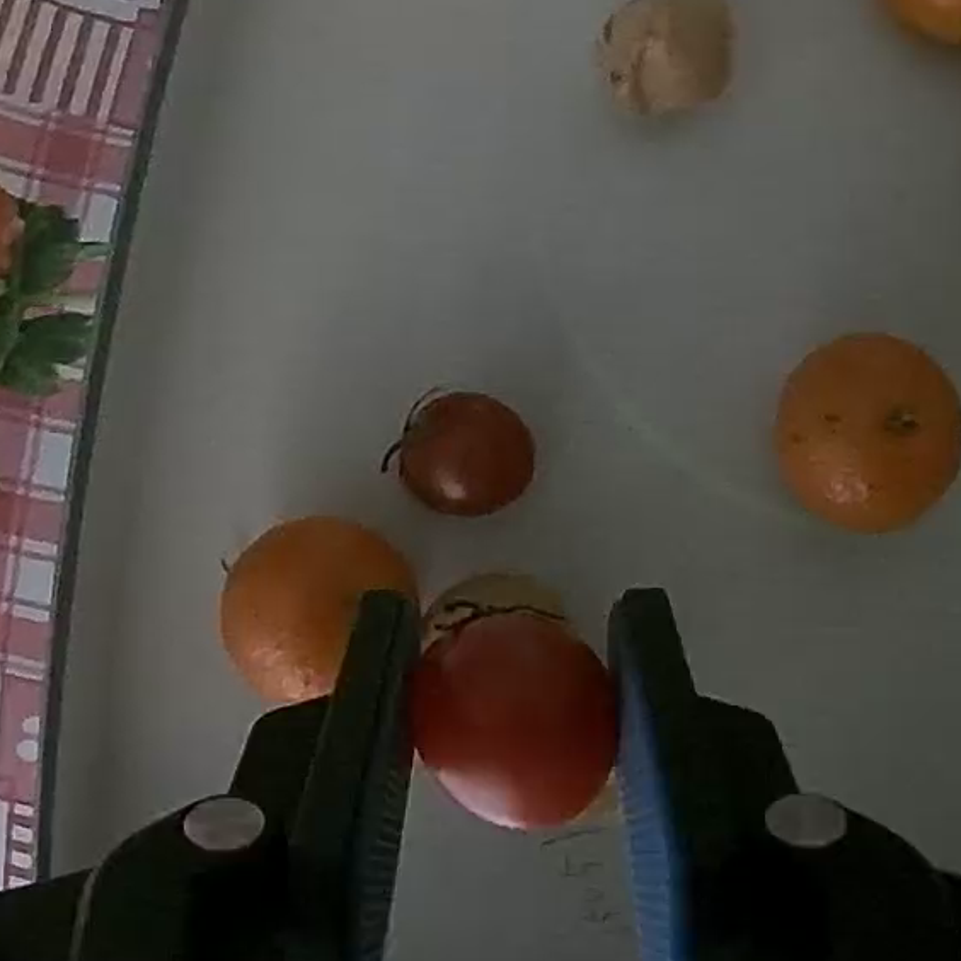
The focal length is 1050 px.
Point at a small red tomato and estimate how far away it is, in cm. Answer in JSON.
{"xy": [510, 694], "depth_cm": 10.7}
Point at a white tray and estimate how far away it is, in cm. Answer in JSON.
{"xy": [396, 188], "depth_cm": 21.3}
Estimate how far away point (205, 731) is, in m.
0.197
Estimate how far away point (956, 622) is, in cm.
20.7
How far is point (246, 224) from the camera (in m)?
0.211
